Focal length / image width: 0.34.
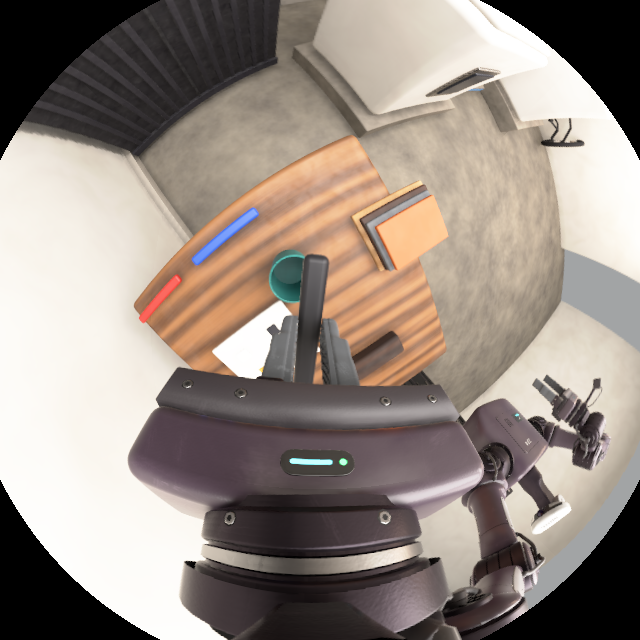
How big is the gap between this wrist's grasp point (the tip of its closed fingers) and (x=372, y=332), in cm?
32.3

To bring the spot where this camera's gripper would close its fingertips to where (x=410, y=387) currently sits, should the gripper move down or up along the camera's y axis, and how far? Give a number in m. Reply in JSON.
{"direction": "down", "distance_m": 0.021}

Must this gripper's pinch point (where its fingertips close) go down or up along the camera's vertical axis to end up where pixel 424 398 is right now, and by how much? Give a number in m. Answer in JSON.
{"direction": "down", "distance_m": 0.024}

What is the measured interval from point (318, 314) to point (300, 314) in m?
0.01

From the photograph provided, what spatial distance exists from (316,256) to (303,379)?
0.10m

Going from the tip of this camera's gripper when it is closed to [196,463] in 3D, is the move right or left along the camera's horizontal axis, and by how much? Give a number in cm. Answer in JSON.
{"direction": "left", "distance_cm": 2.3}

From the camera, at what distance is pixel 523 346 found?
88.87 inches

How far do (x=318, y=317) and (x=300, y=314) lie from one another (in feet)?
0.04

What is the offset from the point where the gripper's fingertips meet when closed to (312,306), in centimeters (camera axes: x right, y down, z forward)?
(0.3, -1.6, -1.0)

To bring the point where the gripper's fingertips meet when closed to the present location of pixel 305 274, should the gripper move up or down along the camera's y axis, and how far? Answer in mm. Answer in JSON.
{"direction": "up", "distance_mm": 37}

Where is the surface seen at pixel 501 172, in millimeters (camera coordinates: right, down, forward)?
(1598, -1299, 1087)

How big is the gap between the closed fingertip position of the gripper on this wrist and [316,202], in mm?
261

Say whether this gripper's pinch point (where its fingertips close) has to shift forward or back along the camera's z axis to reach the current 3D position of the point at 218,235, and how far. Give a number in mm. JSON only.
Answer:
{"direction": "forward", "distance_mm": 143}

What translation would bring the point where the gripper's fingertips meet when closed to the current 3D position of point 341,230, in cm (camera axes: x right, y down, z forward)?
(4.6, -16.4, 19.2)

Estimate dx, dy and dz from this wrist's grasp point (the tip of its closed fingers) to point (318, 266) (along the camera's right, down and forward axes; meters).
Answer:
(0.007, -0.042, -0.022)

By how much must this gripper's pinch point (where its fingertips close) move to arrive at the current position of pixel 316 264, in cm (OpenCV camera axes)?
(0.6, -4.3, -2.3)

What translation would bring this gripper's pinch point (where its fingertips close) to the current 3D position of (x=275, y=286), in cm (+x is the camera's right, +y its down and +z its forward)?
(-5.8, -5.6, 15.0)

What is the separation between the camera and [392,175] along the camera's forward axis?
104.0cm

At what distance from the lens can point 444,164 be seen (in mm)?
1034

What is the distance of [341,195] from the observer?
12.89 inches
